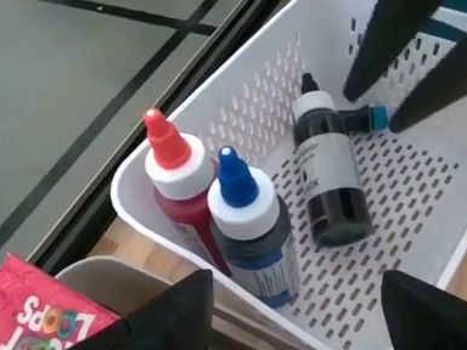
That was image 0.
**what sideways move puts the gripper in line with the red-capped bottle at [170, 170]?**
Around 48 mm to the left.

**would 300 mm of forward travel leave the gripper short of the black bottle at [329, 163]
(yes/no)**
No

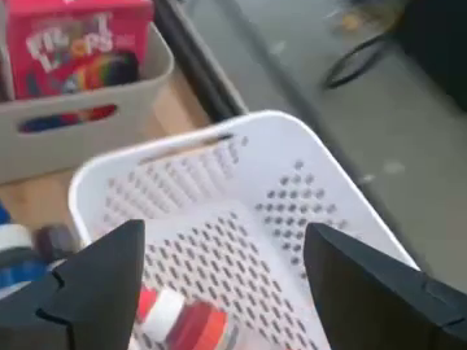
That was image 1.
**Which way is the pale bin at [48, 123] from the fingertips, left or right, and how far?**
91 mm to the left or so.

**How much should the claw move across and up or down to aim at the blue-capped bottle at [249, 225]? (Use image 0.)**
16 mm to the left and 3 mm up, then it's aligned.

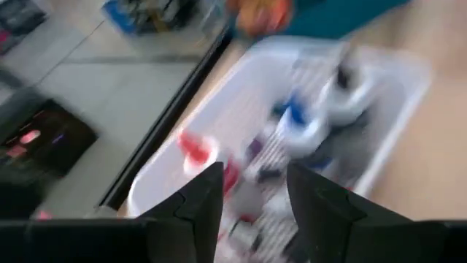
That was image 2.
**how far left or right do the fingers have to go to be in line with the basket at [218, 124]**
Roughly 27 mm to the left.

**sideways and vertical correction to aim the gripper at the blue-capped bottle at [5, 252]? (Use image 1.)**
Translate 107 mm to the left and 62 mm down.

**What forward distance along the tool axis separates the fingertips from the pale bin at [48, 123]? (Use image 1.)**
Around 130 mm forward.

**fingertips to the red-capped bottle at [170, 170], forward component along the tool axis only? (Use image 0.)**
Roughly 60 mm ahead of the tips.

